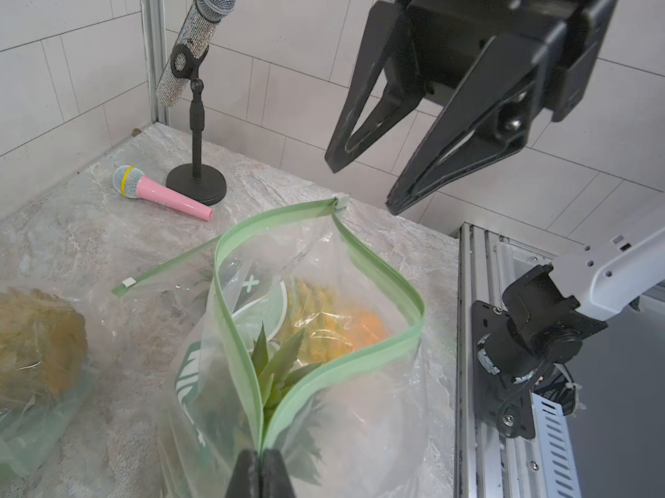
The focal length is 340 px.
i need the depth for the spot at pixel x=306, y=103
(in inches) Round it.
27 inches.

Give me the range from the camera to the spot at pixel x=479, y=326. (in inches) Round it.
22 inches.

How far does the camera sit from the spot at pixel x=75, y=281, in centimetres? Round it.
40 centimetres.

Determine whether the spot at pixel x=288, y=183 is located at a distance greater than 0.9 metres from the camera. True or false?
False.

